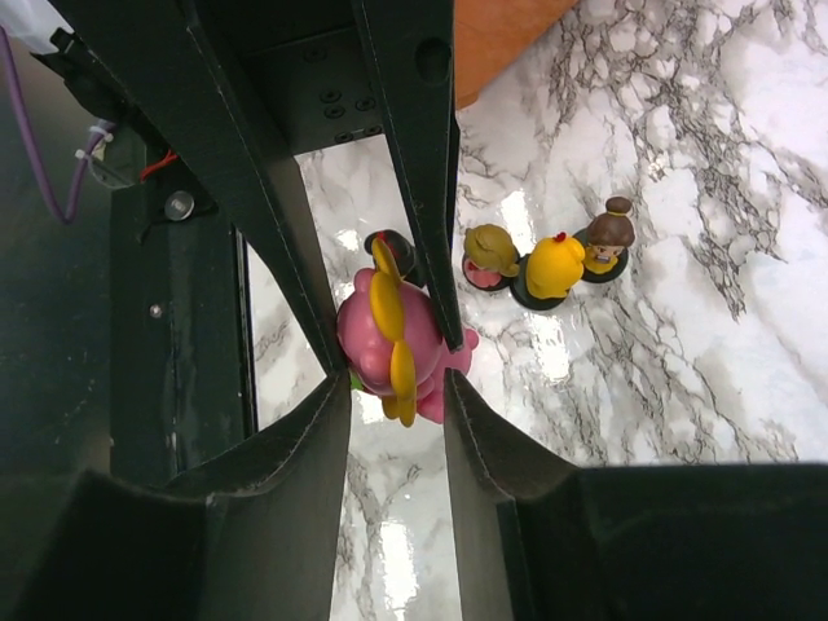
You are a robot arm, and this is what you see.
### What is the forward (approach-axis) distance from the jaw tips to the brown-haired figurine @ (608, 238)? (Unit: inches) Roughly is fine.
approx. 7in

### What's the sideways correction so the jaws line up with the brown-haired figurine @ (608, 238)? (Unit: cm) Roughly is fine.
14cm right

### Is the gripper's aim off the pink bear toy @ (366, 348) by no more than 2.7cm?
yes

